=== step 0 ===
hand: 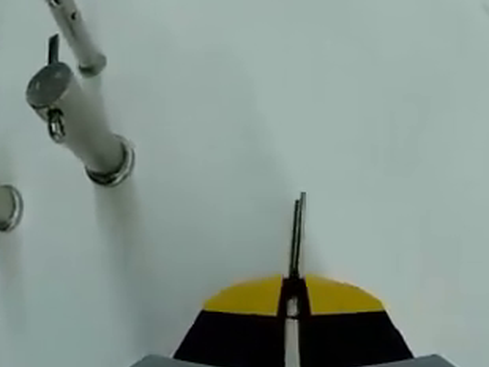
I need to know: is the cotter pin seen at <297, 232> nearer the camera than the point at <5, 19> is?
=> Yes
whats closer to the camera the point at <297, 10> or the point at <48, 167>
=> point at <48, 167>
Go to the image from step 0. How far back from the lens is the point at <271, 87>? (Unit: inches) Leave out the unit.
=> 6.7
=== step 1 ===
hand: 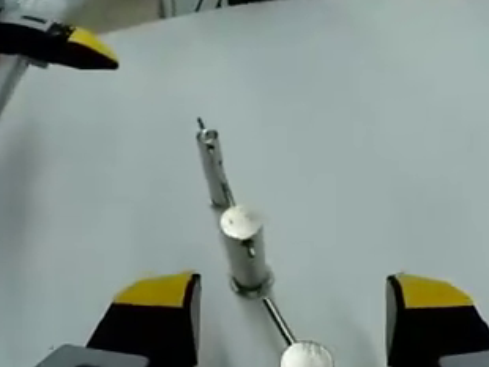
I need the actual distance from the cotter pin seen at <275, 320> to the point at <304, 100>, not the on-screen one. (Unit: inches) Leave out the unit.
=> 8.7
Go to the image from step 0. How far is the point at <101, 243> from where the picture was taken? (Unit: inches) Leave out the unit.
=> 5.7
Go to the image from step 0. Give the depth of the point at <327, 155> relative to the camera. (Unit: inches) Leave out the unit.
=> 6.2
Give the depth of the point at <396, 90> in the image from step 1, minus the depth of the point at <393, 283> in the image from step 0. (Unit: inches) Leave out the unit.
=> 7.4
